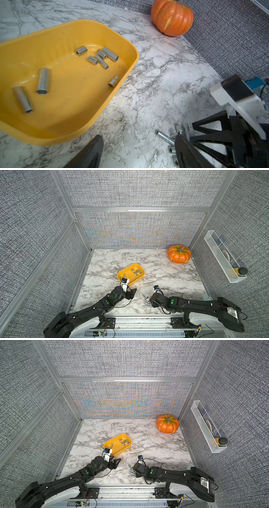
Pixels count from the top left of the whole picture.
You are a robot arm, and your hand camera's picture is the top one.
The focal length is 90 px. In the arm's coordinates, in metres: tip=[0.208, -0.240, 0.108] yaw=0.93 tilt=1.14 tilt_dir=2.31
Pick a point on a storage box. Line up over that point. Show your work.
Storage box: pixel (58, 131)
Where the gripper would land: (116, 147)
Offset right in the picture ≈ -0.095 m
Offset up in the picture ≈ 0.017 m
Picture right, in the arm's axes = (cos(yaw), sin(yaw)) = (cos(0.93), sin(0.93)) = (0.598, 0.802)
Picture up, in the arm's axes = (-sin(yaw), cos(yaw)) = (-0.802, 0.598)
Move = offset right · picture right + offset up · picture up = -0.095 · (0.598, 0.802) + 0.017 · (-0.802, 0.598) = (-0.070, -0.066) m
Target = tip + move = (0.208, -0.240) + (-0.070, -0.066) = (0.138, -0.306) m
Distance to move = √((-0.070)² + (-0.066)²) = 0.096 m
Already lined up (within 0.02 m)? 0.096 ≥ 0.02, so no
